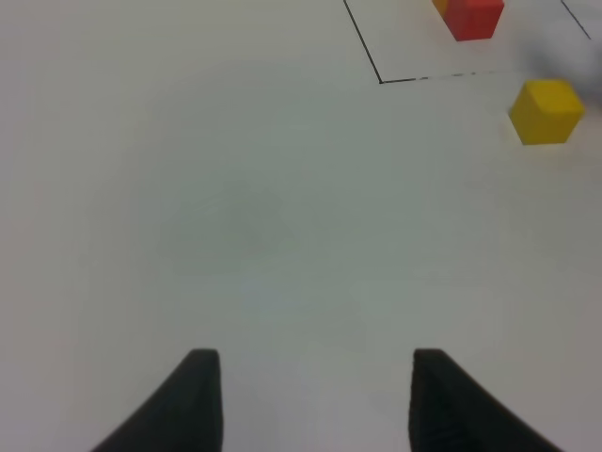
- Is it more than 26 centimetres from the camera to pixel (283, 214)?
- Yes.
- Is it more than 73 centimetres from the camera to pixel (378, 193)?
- No.
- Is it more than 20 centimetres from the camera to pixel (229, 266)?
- Yes.
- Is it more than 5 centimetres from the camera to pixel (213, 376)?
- Yes.
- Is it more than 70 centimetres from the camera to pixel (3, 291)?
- No.
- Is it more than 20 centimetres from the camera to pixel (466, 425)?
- No.
